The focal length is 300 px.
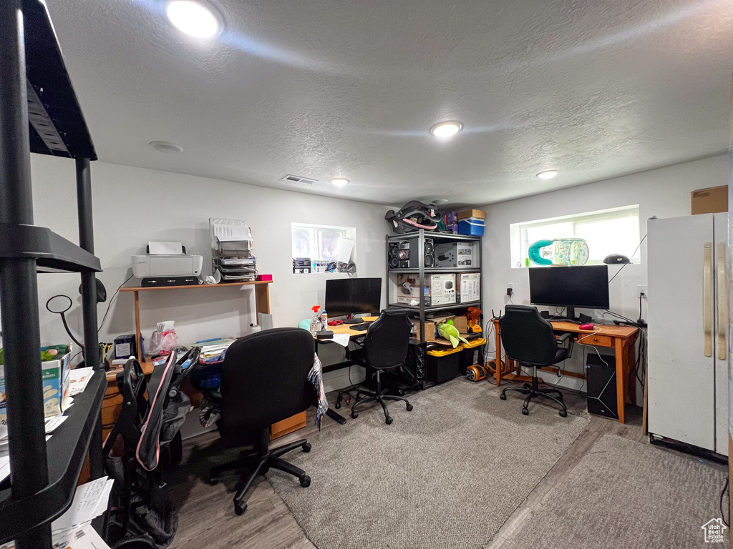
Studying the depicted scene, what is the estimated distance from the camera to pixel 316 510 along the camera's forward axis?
1.78m

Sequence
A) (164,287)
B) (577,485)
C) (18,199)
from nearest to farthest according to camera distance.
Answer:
(18,199)
(577,485)
(164,287)

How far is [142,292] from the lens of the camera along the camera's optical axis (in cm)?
253

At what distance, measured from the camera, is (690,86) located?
5.03 feet

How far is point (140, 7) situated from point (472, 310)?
13.8 feet

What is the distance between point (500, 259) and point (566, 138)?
7.19 ft

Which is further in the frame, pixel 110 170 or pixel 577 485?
pixel 110 170

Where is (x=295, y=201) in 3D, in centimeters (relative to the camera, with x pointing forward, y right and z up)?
(339, -79, 81)

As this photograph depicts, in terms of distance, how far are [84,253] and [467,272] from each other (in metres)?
4.14

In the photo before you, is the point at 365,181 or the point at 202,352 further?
the point at 365,181

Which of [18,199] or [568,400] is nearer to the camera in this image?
[18,199]

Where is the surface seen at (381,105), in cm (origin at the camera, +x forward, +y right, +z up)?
(167, 8, 93)

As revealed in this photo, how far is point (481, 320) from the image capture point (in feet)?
14.2

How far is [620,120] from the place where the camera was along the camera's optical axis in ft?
6.15

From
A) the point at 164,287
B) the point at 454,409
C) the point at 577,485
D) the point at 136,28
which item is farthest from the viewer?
the point at 454,409

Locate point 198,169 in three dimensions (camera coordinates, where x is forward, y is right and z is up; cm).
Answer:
(261, -144, 91)

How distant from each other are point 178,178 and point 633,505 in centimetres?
402

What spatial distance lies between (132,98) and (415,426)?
3005 millimetres

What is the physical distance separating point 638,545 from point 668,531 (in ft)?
0.75

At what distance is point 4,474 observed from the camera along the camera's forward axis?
0.36 metres

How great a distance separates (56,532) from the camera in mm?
513

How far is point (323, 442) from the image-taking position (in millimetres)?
2467

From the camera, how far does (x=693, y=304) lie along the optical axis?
2215mm
